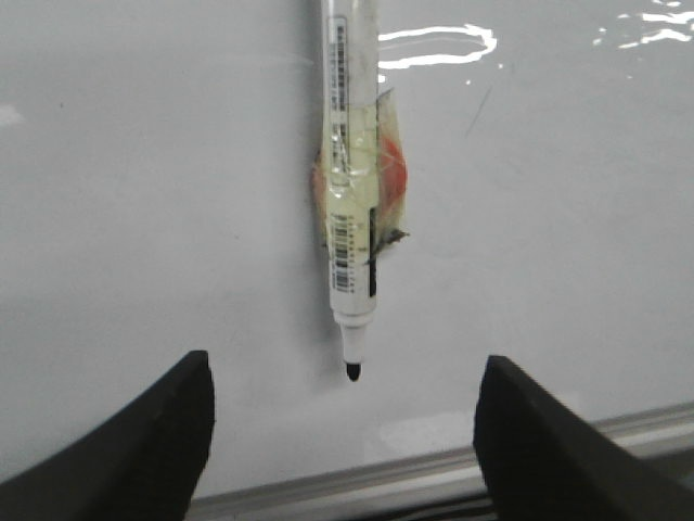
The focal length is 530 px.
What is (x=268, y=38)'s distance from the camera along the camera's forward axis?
164mm

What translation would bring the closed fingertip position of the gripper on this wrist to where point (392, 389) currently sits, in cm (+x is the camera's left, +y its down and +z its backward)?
(-1.7, 2.3, -8.3)

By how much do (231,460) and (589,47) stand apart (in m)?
0.190

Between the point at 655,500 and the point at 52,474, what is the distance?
75mm

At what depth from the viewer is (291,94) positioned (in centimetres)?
16.9

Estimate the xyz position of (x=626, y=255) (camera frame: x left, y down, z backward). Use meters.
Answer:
(-0.102, 0.006, -0.197)

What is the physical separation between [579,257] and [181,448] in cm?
15.5

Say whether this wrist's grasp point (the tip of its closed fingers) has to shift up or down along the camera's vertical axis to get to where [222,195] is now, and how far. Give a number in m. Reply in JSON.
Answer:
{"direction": "up", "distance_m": 0.047}

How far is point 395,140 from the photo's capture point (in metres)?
0.170

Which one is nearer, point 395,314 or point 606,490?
point 606,490

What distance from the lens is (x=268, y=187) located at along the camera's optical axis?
175 mm

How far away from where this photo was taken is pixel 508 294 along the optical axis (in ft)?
0.640

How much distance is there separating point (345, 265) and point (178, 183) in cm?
6.0

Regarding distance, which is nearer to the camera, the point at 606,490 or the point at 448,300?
the point at 606,490

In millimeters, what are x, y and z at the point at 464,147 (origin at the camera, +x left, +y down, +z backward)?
(-39, -31, -179)

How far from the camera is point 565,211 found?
190 mm

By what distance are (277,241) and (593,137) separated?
0.374ft

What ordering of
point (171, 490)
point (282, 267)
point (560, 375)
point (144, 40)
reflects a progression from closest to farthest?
point (171, 490) < point (144, 40) < point (282, 267) < point (560, 375)

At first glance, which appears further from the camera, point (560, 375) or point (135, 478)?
point (560, 375)

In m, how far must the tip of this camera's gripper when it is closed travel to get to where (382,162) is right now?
0.074

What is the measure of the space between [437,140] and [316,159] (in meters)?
0.041

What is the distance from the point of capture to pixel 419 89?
17.3 centimetres

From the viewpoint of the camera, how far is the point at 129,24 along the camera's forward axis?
0.159 m

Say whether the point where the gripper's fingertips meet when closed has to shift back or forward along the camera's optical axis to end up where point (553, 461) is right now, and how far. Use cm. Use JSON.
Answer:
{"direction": "back", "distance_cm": 3.5}

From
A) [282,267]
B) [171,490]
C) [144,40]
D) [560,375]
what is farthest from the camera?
[560,375]

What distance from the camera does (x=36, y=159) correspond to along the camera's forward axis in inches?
6.46

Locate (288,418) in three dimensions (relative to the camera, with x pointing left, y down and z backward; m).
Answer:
(0.022, 0.066, -0.197)
